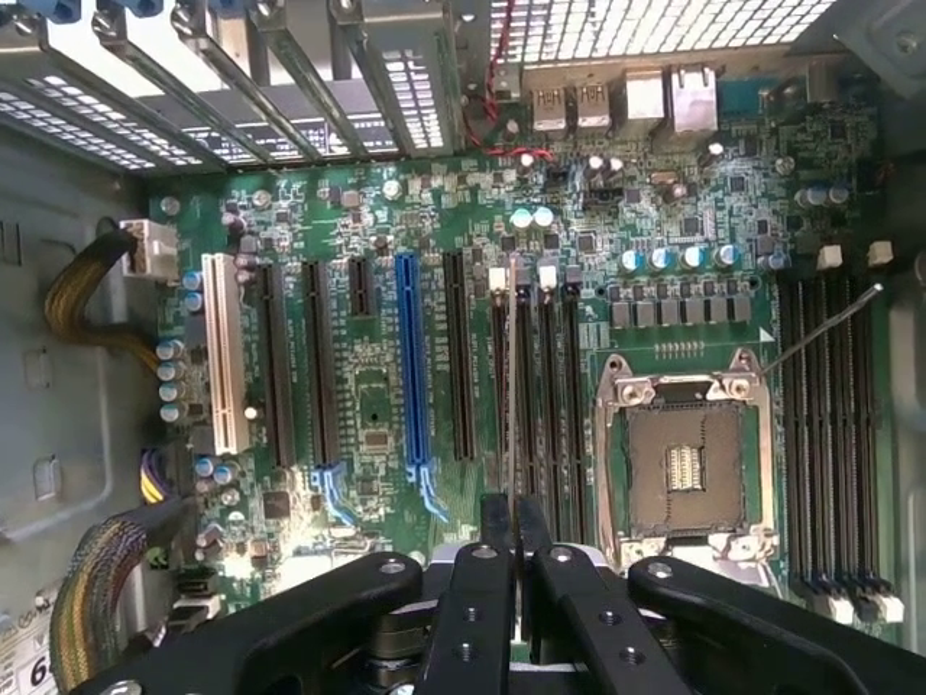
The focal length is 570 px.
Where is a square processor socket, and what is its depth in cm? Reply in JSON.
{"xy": [686, 445], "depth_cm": 24.7}
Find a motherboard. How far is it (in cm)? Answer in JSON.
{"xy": [551, 319], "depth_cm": 24.4}
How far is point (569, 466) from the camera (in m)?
0.25
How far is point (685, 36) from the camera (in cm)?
19.6
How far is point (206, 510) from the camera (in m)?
0.26
